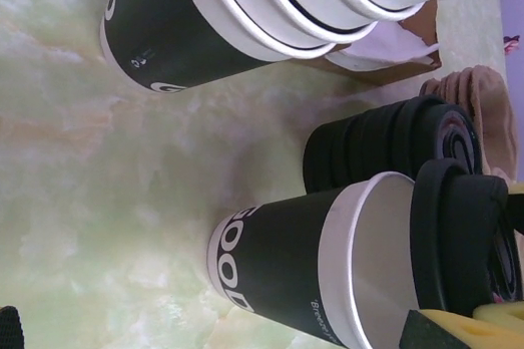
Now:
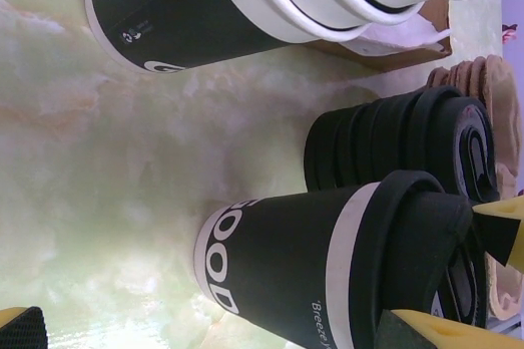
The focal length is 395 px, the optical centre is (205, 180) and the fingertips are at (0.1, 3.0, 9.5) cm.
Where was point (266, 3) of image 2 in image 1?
[241, 31]
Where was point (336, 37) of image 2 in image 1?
[303, 55]
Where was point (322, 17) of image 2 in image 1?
[290, 40]
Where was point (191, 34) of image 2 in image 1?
[187, 58]
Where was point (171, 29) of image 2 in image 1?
[170, 55]
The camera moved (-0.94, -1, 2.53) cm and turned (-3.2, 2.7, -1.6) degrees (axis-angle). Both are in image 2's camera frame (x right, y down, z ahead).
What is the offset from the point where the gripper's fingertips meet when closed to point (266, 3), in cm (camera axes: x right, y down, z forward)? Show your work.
Same point in image 1: (241, 31)
Lens distortion: small
Corrected for the turn = (241, 31) rotated by (3.2, -2.7, 1.6) degrees = (227, 7)
Shift in x = 227 − 266 = -39 px
Pixels from centre = 227 − 205 = 22 px
Depth = (focal length × move right − pixels from centre × move ahead) / shift = (395 × (-0.94) − 22 × 2.53) / (-39) = (-371.3 − 55.66) / (-39) = -426.96 / (-39) = 10.9 cm
Right of the camera = (x − centre x) × depth / focal length = (266 − 205) × 10.9 / 395 = 1.7 cm
Down from the camera = (y − centre y) × depth / focal length = (3 − 180) × 10.9 / 395 = -4.9 cm
From the fingertips = (right, down, depth) − fingertips = (1.7, -4.9, 10.9) − (0.1, 3.0, 9.5) = (1.6, -7.9, 1.4) cm
Between the fingers? no
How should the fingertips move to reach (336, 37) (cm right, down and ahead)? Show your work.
Same point in image 1: (303, 55)
Lens distortion: small
Corrected for the turn = (303, 55) rotated by (3.2, -2.7, 1.6) degrees = (289, 34)
Shift in x = 289 − 336 = -47 px
Pixels from centre = 289 − 205 = 84 px
Depth = (focal length × move right − pixels from centre × move ahead) / shift = (395 × (-0.94) − 84 × 2.53) / (-47) = (-371.3 − 212.52) / (-47) = -583.82 / (-47) = 12.4 cm
Right of the camera = (x − centre x) × depth / focal length = (336 − 205) × 12.4 / 395 = 4.1 cm
Down from the camera = (y − centre y) × depth / focal length = (37 − 180) × 12.4 / 395 = -4.5 cm
From the fingertips = (right, down, depth) − fingertips = (4.1, -4.5, 12.4) − (0.1, 3.0, 9.5) = (4.0, -7.5, 2.9) cm
Between the fingers? no
